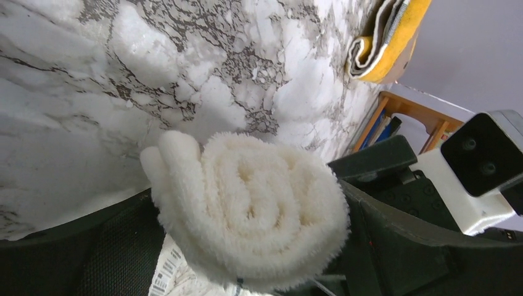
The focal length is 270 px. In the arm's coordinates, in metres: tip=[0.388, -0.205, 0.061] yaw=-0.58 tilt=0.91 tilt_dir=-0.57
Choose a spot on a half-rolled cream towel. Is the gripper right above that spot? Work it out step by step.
Half-rolled cream towel: pixel (249, 198)
Spot straight below the gripper: (191, 145)
Offset right in the image: about -0.024 m, ignoring height (the point only appears right of the landing spot because of the viewpoint)
Offset up in the image: about 0.036 m, ignoring height (the point only appears below the landing spot because of the viewpoint)
Image right, in the arm's axes = (cos(yaw), sin(yaw)) = (cos(-0.58), sin(-0.58)) = (0.836, -0.548)
Image up, in the arm's axes = (-sin(yaw), cos(yaw)) = (0.548, 0.836)
Move = offset right * image right + offset up * image up = -0.024 * (0.836, -0.548) + 0.036 * (0.548, 0.836) = (0.000, 0.043) m
Goal = tip + move = (0.388, -0.205) + (0.000, 0.043) = (0.388, -0.162) m
Distance to move = sqrt(0.000^2 + 0.043^2) = 0.043 m
Lined up (within 0.02 m)? 0.043 >= 0.02, so no
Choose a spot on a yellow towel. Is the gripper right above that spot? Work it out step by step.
Yellow towel: pixel (380, 52)
Spot straight below the gripper: (191, 145)
Offset right in the image: about 0.249 m
Offset up in the image: about -0.033 m, ignoring height (the point only appears above the landing spot because of the viewpoint)
Image right, in the arm's axes = (cos(yaw), sin(yaw)) = (cos(-0.58), sin(-0.58)) = (0.836, -0.548)
Image up, in the arm's axes = (-sin(yaw), cos(yaw)) = (0.548, 0.836)
Move = offset right * image right + offset up * image up = 0.249 * (0.836, -0.548) + (-0.033) * (0.548, 0.836) = (0.190, -0.164) m
Goal = tip + move = (0.388, -0.205) + (0.190, -0.164) = (0.578, -0.369) m
Distance to move = sqrt(0.190^2 + (-0.164)^2) = 0.251 m
Lined up (within 0.02 m)? 0.251 >= 0.02, so no
